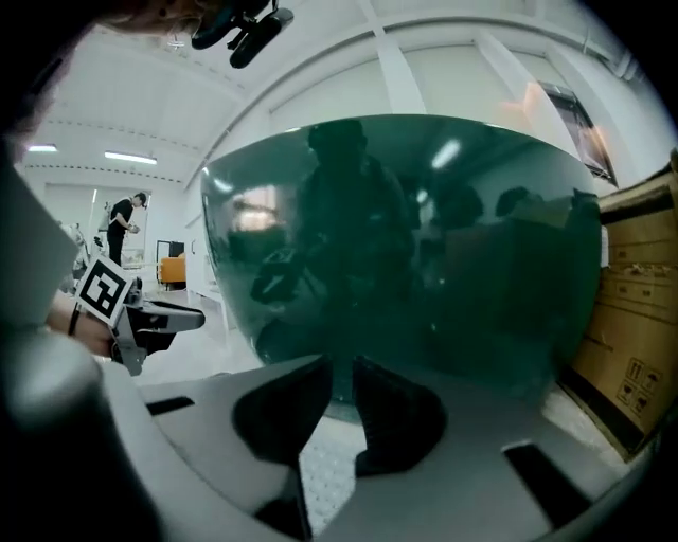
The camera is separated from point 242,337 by 71 cm.
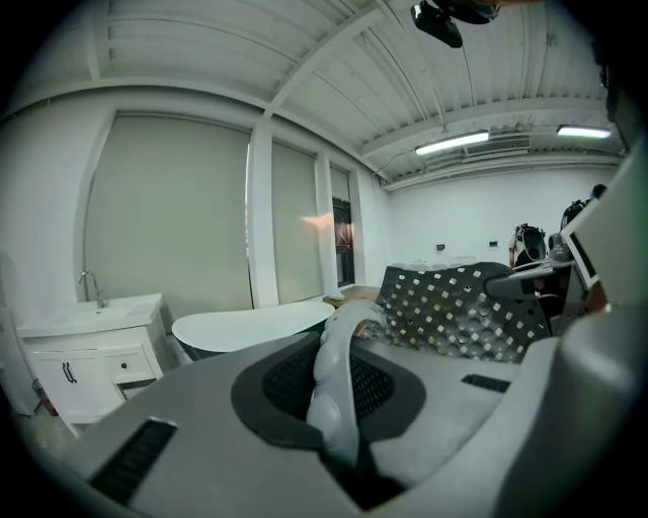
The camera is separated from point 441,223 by 287 cm.
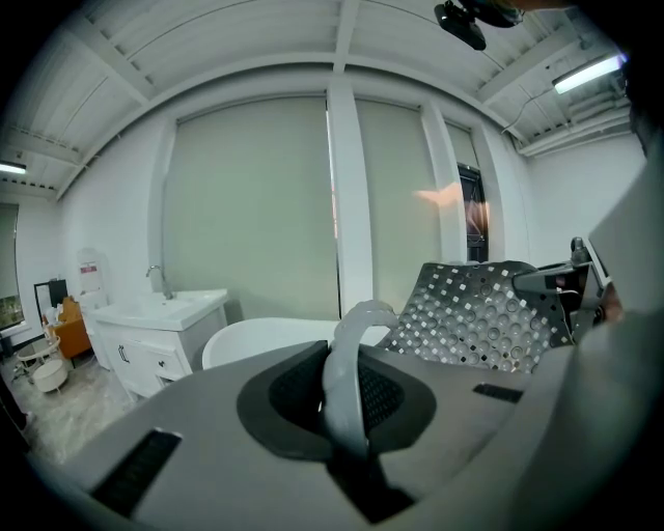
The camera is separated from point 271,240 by 115 cm.
